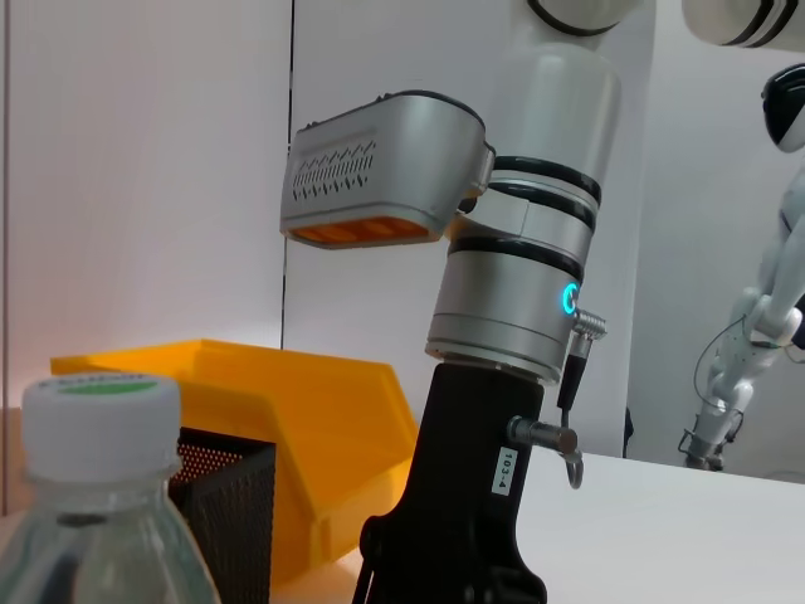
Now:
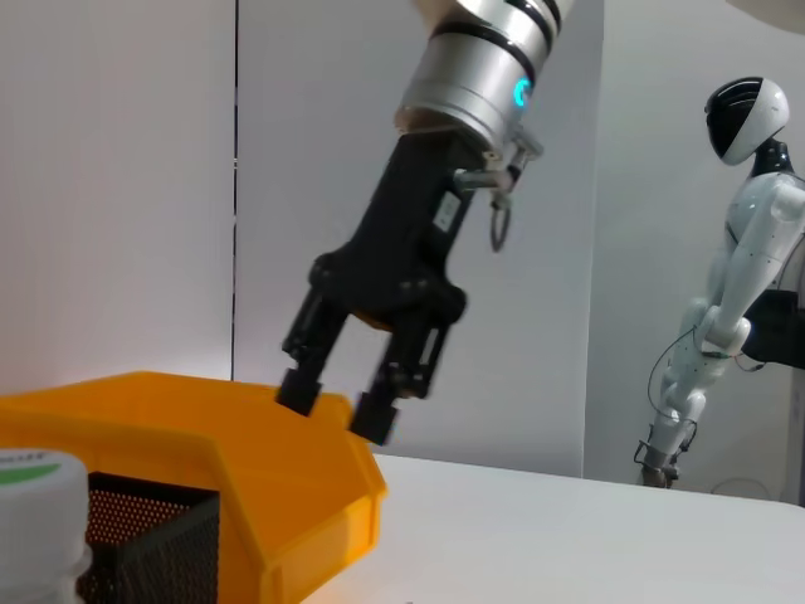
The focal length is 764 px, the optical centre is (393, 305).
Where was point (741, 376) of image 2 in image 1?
[790, 367]
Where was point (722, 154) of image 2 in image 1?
[778, 140]
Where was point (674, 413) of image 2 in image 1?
[721, 403]
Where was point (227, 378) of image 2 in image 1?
[277, 346]
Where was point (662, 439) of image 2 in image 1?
[707, 429]
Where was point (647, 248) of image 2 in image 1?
[698, 236]
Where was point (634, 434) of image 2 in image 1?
[679, 423]
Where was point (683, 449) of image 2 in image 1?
[729, 440]
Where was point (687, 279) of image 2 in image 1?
[739, 269]
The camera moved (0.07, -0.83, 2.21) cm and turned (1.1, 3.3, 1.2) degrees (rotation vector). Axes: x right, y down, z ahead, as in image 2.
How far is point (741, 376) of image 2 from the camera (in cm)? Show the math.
Same point in image 1: (790, 367)
Lens distortion: small
Without the rotation = (790, 367) rotated by (-1.1, -3.3, -1.2) degrees = (738, 372)
Disparity in y = 372 − 376 = -4 px, too small to triangulate
Depth ≈ 247.6 cm
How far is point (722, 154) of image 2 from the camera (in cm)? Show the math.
Same point in image 1: (778, 140)
Lens distortion: small
Without the rotation = (778, 140) rotated by (-1.1, -3.3, -1.2) degrees = (720, 152)
Disparity in x = 720 − 722 = -2 px, too small to triangulate
Depth ≈ 195.0 cm
